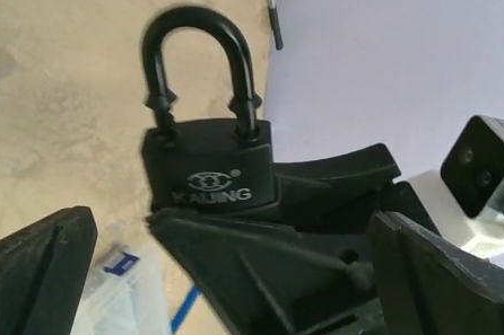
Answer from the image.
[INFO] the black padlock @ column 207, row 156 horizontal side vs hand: Left.
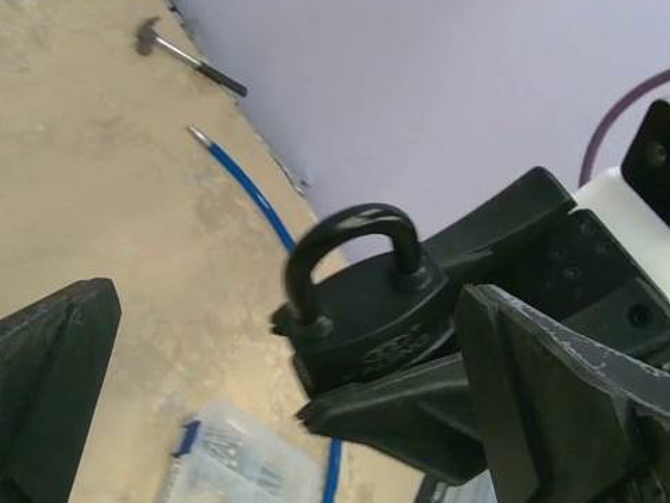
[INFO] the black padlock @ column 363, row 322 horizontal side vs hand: Right.
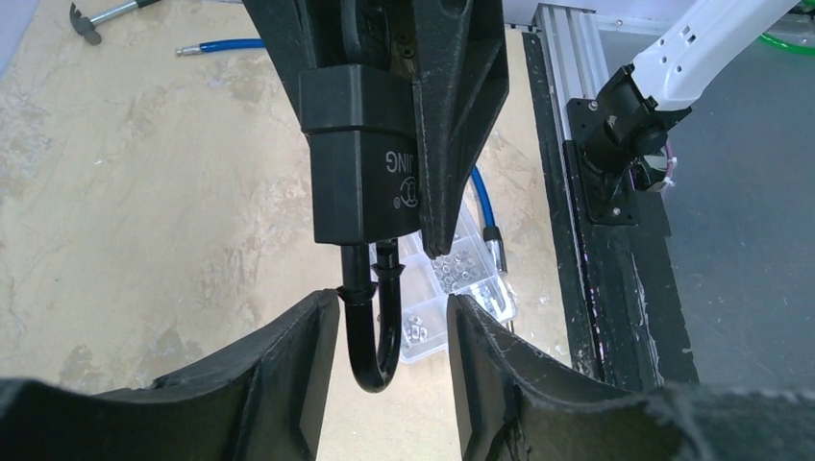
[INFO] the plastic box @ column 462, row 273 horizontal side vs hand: Right.
